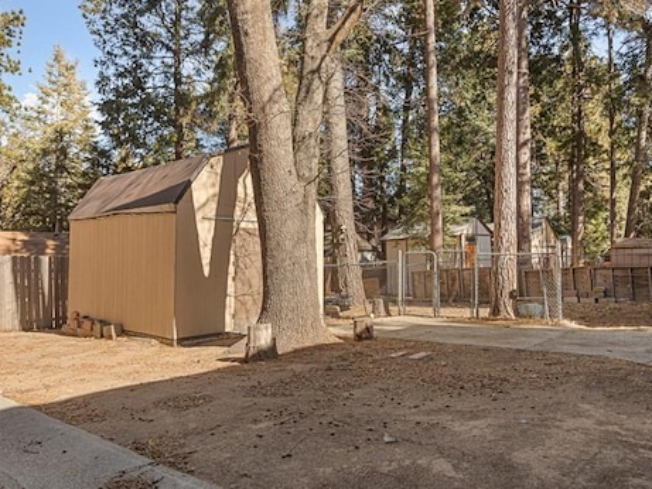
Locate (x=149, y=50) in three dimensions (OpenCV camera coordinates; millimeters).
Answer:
(-8005, -8899, 24328)

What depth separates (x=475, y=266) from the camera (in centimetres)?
1166

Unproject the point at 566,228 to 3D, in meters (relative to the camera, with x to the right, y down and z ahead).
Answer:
(16.50, -1.11, 33.93)

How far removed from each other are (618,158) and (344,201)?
2130 centimetres

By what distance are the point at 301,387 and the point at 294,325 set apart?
7.82 ft

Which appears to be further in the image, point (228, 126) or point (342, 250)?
point (228, 126)

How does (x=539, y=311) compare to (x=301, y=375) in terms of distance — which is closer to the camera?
(x=301, y=375)

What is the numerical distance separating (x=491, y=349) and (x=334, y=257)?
9081 millimetres

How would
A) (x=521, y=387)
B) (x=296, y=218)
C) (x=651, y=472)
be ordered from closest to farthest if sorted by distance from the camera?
(x=651, y=472) → (x=521, y=387) → (x=296, y=218)

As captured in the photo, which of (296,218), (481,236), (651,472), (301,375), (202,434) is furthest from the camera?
(481,236)

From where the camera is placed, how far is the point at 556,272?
9736 millimetres

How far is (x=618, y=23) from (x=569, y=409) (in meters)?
11.9

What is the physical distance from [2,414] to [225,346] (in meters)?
4.08

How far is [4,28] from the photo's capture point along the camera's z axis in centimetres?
1243

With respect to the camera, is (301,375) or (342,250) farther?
(342,250)

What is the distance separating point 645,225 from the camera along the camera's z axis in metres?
27.8

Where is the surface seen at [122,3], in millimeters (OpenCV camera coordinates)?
(-9254, -11062, 24478)

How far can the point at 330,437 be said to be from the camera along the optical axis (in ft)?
12.4

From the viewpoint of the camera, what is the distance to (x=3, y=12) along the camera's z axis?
12387 millimetres

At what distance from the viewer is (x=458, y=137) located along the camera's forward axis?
79.1 ft

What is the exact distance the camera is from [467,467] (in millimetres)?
3043

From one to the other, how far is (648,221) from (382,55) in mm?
17586

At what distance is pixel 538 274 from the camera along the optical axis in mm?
17012
